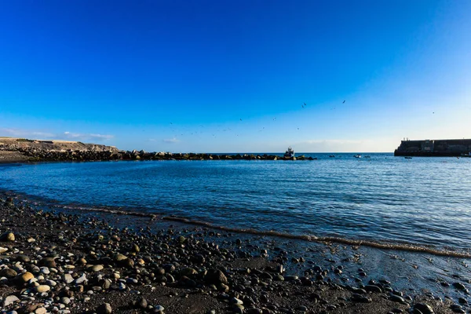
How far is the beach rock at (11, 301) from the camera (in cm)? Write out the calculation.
Opposite edges: (2, 305), (18, 298)
True size ≈ 36.3 cm
Apparent size = sqrt((18 - 2)^2 + (305 - 298)^2) = 17 px
Focal length ≈ 240 px
Distance from the camera = focal length * true size / apparent size = 240 * 36.3 / 17 = 512.5 cm
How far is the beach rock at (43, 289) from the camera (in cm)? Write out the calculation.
Opposite edges: (35, 288), (50, 288)
True size ≈ 33.6 cm
Apparent size = 50 - 35 = 15 px
Distance from the camera = focal length * true size / apparent size = 240 * 33.6 / 15 = 537.6 cm
